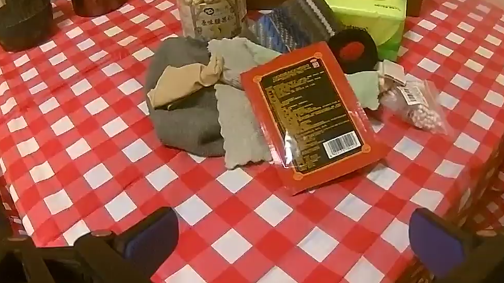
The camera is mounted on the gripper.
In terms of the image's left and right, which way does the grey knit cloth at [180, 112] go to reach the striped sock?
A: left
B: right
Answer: B: right
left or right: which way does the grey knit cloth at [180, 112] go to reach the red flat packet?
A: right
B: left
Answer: A: right
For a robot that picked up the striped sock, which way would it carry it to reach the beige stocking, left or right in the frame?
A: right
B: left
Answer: B: left
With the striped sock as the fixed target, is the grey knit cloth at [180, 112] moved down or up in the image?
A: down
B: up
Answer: B: up
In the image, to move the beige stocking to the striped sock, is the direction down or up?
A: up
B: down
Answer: A: up
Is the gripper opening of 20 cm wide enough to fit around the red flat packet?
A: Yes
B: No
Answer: A: Yes
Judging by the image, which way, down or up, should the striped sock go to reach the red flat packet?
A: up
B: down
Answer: B: down
